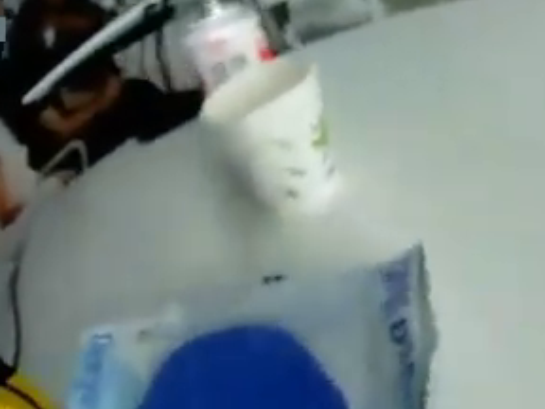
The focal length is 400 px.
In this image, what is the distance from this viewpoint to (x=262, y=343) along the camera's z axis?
178mm

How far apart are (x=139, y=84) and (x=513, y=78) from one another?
1.600 m

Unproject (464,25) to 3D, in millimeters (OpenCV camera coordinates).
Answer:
(214, -234, 427)

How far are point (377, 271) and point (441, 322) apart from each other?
4.1 centimetres

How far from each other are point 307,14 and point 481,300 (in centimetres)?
160.1

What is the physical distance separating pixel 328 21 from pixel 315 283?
141.7 centimetres

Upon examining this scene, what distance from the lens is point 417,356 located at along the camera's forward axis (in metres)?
0.139

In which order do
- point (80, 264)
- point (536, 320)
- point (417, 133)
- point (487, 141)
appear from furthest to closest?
point (80, 264) > point (417, 133) > point (487, 141) > point (536, 320)

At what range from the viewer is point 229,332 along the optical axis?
191 millimetres

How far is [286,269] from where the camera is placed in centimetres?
21.9

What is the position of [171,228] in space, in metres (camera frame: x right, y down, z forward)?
(-0.079, 0.015, 0.304)

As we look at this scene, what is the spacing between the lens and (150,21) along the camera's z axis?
0.454m

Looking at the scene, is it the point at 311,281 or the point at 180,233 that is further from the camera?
the point at 180,233

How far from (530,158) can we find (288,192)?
5.91 inches

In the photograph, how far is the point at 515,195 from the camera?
0.192 metres

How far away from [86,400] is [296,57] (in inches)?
17.64

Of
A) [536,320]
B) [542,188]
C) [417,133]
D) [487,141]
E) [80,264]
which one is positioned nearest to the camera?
[536,320]

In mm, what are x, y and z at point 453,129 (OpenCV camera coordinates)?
(123, -56, 260)

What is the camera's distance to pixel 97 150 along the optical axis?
1.520m

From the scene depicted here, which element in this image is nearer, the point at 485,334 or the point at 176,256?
the point at 485,334

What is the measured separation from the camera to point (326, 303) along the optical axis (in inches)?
7.12

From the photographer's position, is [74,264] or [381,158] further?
[74,264]

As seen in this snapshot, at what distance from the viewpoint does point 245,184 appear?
0.995ft
